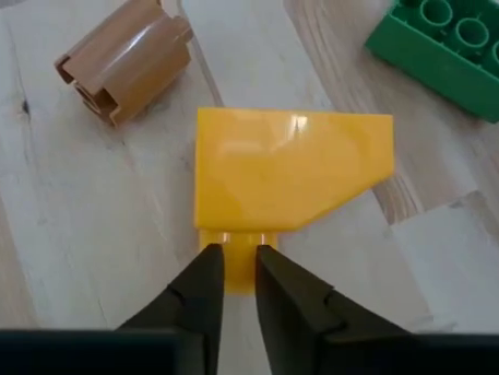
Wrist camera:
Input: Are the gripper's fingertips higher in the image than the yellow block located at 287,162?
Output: No.
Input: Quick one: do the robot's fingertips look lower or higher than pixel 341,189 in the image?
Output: Lower.
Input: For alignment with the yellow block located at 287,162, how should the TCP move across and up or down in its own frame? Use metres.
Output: 0.015 metres right, 0.028 metres up.
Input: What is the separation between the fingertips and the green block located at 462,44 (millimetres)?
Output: 122 millimetres.
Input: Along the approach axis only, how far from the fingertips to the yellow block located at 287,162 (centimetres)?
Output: 1.1 centimetres.
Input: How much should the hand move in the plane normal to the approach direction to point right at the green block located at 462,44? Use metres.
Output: 0.089 metres right, 0.064 metres up.
